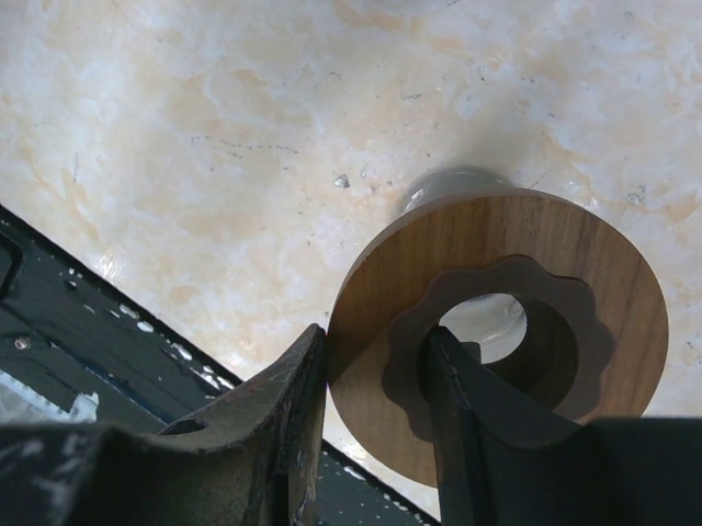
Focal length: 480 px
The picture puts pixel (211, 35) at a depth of 0.283 m.
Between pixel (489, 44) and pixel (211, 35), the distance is 0.159 m.
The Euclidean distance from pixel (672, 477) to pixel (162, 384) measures 0.384 m.
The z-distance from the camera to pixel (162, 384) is 0.369 m.
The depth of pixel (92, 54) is 0.302 m.
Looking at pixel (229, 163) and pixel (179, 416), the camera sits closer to pixel (229, 163).
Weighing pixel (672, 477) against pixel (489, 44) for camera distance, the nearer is pixel (672, 477).
